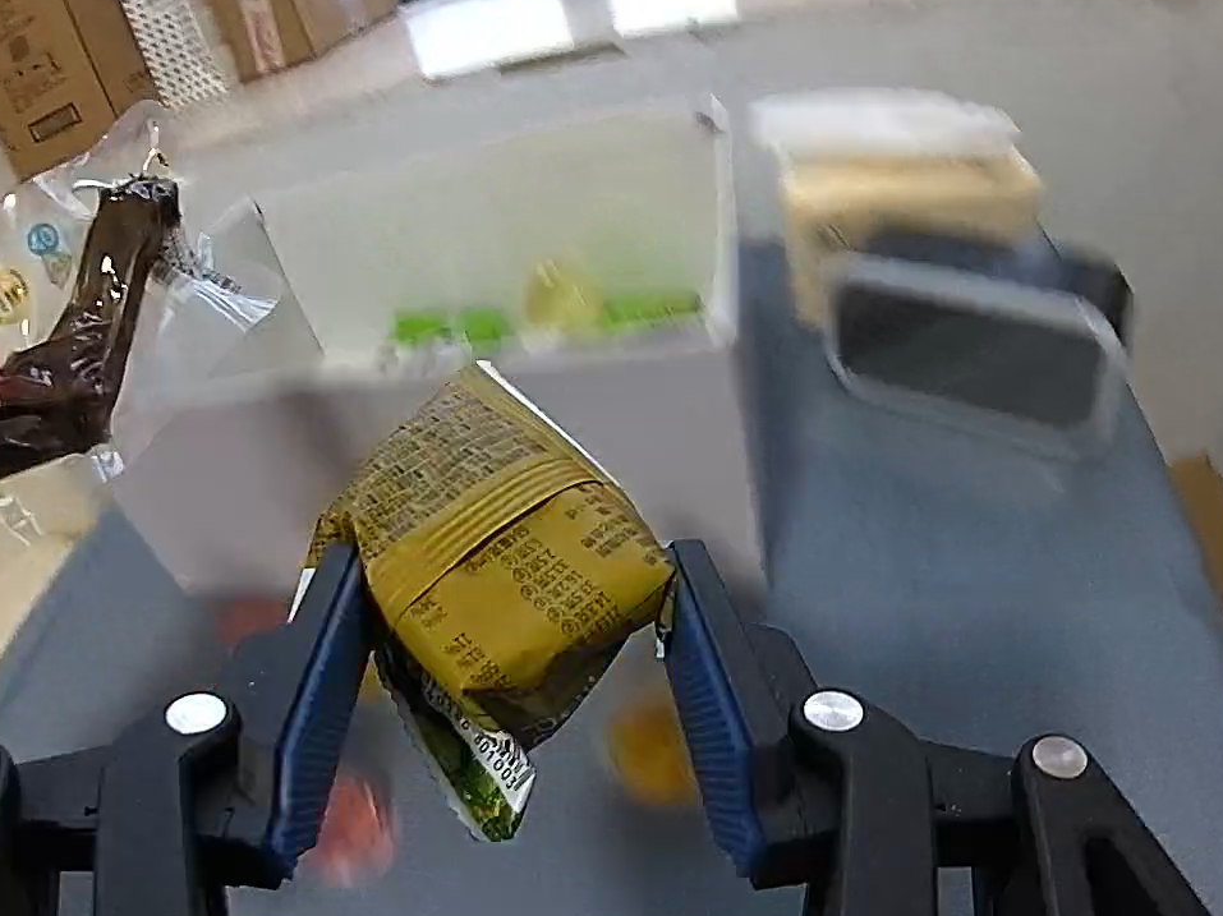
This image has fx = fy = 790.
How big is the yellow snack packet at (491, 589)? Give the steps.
Real size ~ 4.8 cm
Endpoints: (393, 692), (605, 472)
Apparent size = sqrt((605 - 393)**2 + (692 - 472)**2) = 306 px
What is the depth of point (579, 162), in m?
0.399
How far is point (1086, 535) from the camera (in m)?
0.233
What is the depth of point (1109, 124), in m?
0.418
